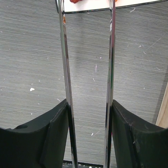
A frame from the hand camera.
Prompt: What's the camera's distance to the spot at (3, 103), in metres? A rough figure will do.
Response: 0.33 metres

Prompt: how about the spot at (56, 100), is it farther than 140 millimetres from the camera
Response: yes

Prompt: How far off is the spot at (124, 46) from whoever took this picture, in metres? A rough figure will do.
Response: 0.29 metres

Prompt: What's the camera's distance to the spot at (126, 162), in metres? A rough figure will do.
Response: 0.08 metres

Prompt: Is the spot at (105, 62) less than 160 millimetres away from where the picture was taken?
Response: no

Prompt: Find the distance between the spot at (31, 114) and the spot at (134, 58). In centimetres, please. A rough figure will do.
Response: 28 centimetres

